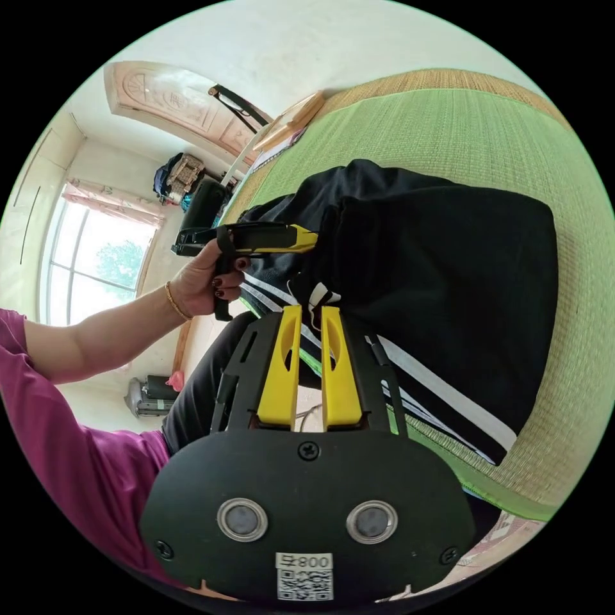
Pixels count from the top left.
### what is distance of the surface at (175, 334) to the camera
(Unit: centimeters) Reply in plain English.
Looking through the camera, the surface at (175, 334) is about 296.5 centimeters away.

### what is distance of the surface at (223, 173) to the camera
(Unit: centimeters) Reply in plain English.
Looking through the camera, the surface at (223, 173) is about 188.1 centimeters away.

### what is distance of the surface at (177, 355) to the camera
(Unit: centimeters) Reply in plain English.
Looking through the camera, the surface at (177, 355) is about 312.7 centimeters away.

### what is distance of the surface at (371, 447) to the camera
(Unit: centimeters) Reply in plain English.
Looking through the camera, the surface at (371, 447) is about 4.4 centimeters away.

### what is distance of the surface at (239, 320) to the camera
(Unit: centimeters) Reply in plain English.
Looking through the camera, the surface at (239, 320) is about 45.9 centimeters away.

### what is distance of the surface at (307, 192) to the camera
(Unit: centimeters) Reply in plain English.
Looking through the camera, the surface at (307, 192) is about 35.1 centimeters away.

